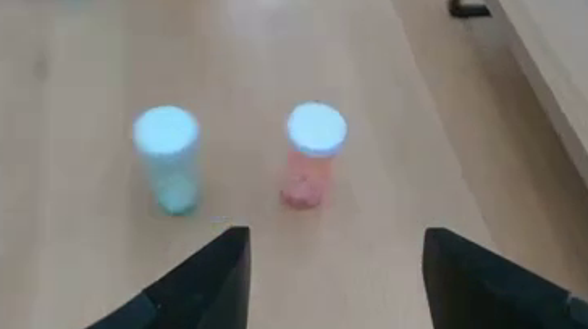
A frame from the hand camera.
Question: In the camera image, which way should you move to go from the small white-capped medicine bottle @ (167, 133) toward the small pink-bodied bottle @ (317, 128), left or right?
Answer: right

Question: Drag the small white-capped medicine bottle @ (167, 133) horizontally toward the nearest side edge of the frame. Which of its sides is at the front, right or left?
Answer: left

